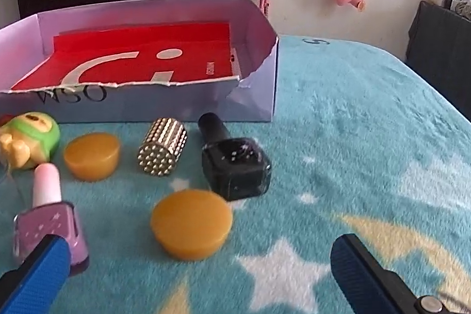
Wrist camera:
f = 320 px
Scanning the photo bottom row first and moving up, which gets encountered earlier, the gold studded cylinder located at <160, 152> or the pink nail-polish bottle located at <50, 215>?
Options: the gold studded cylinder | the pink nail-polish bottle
the pink nail-polish bottle
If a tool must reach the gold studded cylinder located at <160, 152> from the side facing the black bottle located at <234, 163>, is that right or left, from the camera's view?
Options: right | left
right
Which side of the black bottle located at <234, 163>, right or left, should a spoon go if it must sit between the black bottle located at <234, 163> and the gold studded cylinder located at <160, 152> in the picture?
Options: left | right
left
